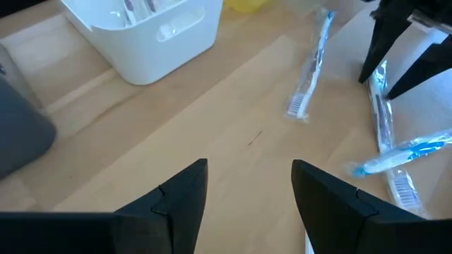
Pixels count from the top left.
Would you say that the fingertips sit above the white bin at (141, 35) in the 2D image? No.
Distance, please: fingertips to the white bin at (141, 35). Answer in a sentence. The white bin at (141, 35) is 14.7 centimeters away.
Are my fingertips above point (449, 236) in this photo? Yes.
